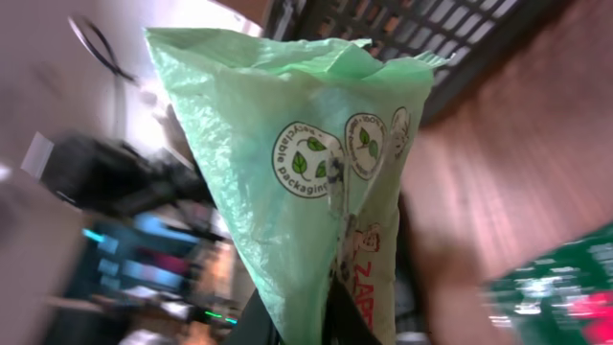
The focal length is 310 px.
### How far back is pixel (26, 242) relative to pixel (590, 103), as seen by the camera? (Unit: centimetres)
241.0

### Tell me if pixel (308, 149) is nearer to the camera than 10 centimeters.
yes

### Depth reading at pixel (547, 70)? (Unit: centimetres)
34.6

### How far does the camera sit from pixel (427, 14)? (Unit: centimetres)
35.6

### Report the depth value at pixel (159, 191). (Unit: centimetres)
31.7

